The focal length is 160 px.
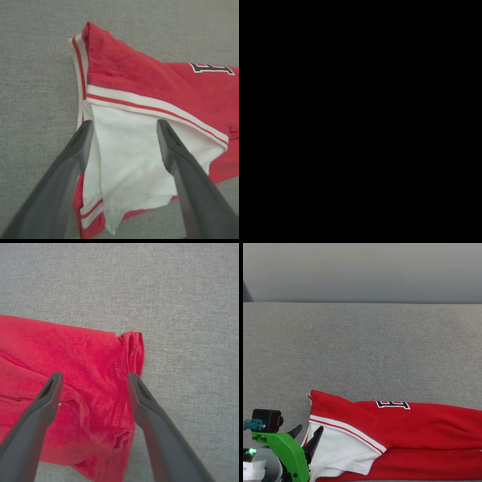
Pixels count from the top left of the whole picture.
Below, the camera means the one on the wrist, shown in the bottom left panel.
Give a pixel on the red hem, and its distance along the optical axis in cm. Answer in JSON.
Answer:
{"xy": [132, 349], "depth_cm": 15.1}

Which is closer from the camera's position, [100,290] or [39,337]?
[39,337]

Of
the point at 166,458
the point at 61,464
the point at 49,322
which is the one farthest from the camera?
the point at 49,322

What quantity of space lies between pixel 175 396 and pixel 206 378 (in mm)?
30

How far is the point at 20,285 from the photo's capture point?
0.642ft

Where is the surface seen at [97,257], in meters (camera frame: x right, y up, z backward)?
(-0.028, 0.132, -0.199)

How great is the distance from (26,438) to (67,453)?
9.6 centimetres

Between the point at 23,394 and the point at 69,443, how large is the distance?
66 millimetres

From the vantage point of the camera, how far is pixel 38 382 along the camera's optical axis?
0.151 m

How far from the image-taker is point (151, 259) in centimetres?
19.2

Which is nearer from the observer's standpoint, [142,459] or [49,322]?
[142,459]

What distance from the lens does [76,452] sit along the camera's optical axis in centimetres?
14.0

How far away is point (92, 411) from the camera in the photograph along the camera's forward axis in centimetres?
14.4

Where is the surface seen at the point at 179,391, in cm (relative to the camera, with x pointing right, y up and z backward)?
(5.1, -2.5, -15.2)

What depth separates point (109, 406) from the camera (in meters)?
0.144

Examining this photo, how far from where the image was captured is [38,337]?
0.524 feet

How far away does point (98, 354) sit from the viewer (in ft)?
0.502

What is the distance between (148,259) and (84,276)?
0.250 feet
